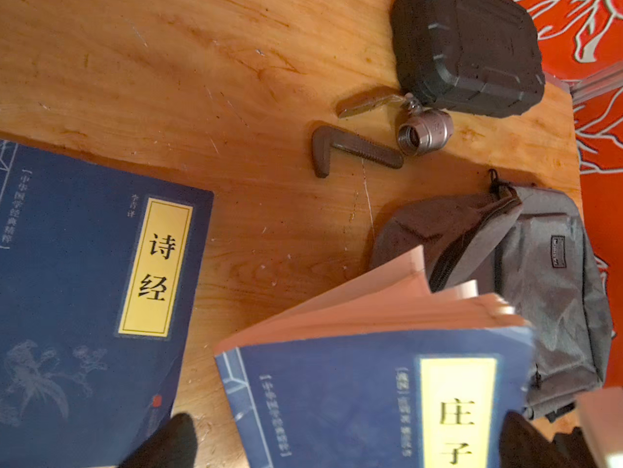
**Starting at the lifted blue book at (325, 441) in the picture, which horizontal direction leads toward the flat blue book at (62, 310), left or right? Return JSON.**
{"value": "left"}

**If columns are counted from the image's right edge, is the lifted blue book at (325, 441)'s column number minus the flat blue book at (62, 310)'s negative or positive? Return JSON.**
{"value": "negative"}

